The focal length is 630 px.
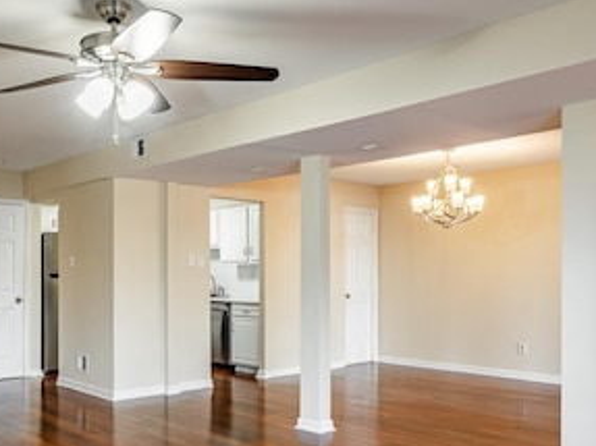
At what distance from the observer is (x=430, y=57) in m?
3.58

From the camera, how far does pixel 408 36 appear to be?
11.3 feet

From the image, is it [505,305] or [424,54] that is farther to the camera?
[505,305]

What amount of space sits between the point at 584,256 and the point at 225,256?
5.49 m

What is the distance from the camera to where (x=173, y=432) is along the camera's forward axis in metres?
4.65

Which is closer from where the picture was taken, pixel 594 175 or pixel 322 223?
pixel 594 175

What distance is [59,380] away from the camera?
21.5 ft

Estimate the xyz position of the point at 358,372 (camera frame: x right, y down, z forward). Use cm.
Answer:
(72, 186, 764)

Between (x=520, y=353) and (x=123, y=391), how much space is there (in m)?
4.47

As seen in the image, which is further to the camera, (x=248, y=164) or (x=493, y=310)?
(x=493, y=310)

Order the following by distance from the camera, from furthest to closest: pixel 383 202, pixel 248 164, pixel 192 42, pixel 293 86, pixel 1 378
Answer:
pixel 383 202 → pixel 1 378 → pixel 248 164 → pixel 293 86 → pixel 192 42

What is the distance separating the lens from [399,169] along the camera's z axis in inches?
290

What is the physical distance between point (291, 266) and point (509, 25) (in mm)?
4722

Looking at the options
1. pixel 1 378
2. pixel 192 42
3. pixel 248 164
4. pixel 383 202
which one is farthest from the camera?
pixel 383 202

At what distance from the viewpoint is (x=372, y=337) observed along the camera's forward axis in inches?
339

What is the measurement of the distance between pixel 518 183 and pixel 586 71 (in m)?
4.48

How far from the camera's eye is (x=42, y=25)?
3.12 m

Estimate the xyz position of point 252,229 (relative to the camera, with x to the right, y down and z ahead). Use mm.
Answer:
(-600, 101, 7877)

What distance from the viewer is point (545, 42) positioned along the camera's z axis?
317cm

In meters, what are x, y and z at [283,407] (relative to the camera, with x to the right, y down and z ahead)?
(-0.15, 1.71, 5.62)

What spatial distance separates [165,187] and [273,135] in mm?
2353

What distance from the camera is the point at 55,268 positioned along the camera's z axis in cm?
749

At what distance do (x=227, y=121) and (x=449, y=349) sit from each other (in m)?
4.64
